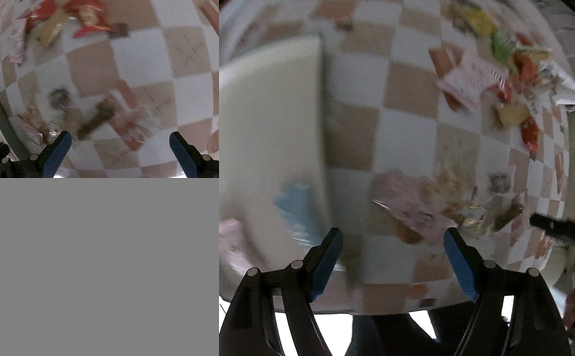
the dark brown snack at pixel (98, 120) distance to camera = 0.15 m
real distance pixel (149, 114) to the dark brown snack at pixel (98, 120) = 0.07 m
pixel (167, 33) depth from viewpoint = 0.12 m
